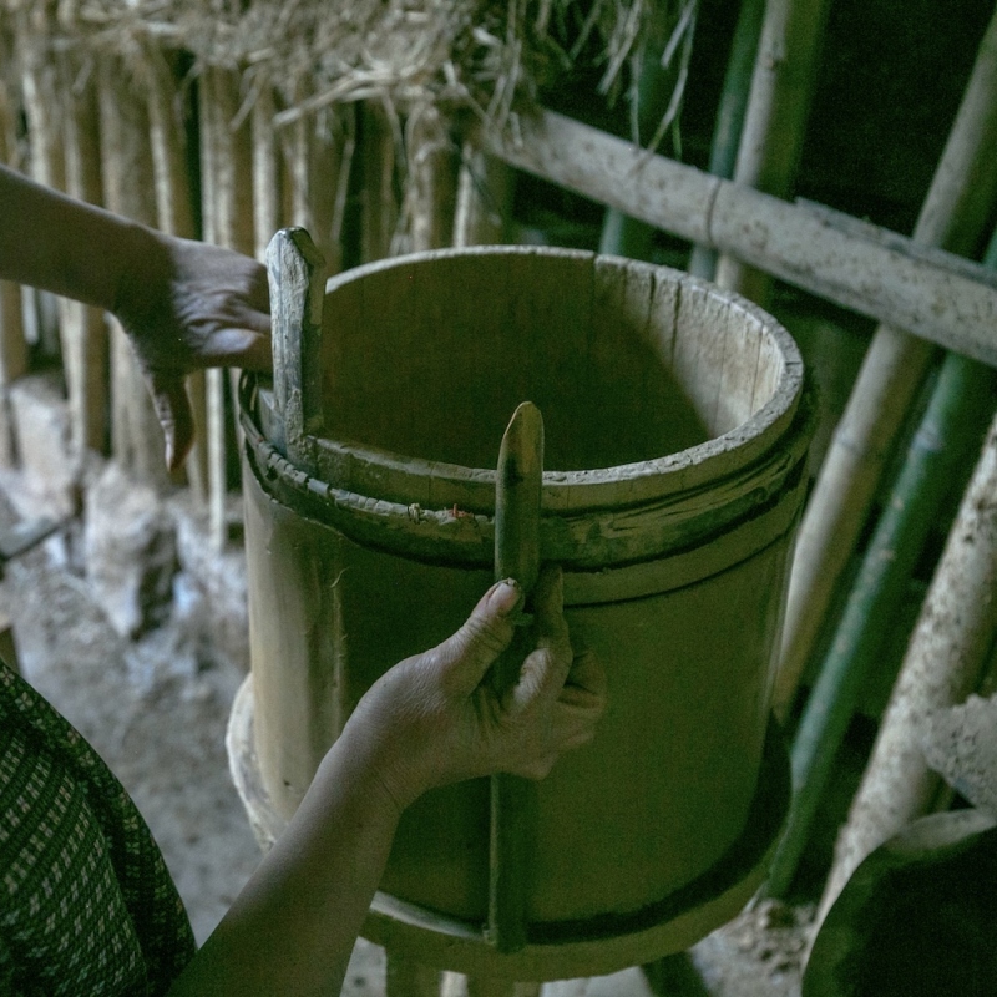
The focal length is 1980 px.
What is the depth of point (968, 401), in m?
1.490
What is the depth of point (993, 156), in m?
1.394
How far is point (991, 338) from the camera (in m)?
1.395
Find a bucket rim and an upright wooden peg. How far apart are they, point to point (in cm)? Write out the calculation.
Bucket rim: at (558, 484), depth ≈ 101.5 cm
Upright wooden peg: at (505, 672), depth ≈ 103.8 cm
Gap across the image ≈ 10.2 cm
Depth gap = 103.8 - 101.5 = 2.3 cm
Straight-line distance = sqrt(gap across the image^2 + depth gap^2) = sqrt(10.2^2 + 2.3^2) = 10.5 cm
